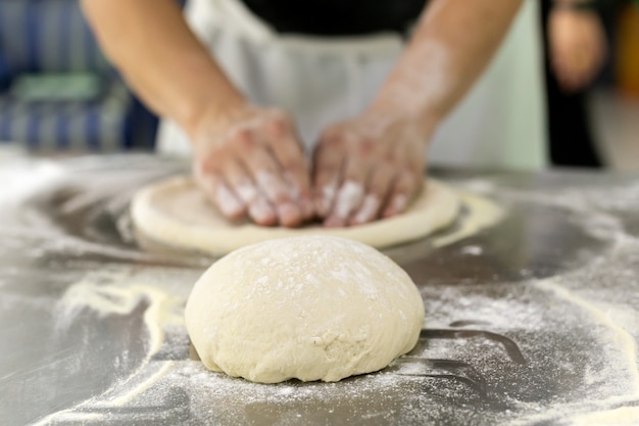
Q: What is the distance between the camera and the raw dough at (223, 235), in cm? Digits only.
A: 97.4
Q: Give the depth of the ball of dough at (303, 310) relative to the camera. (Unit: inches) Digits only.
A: 30.5
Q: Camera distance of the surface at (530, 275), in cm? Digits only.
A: 91.2
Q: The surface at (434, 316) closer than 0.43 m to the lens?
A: Nope.
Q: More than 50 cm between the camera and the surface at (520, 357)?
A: Yep.
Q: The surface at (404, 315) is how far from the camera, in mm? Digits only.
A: 792
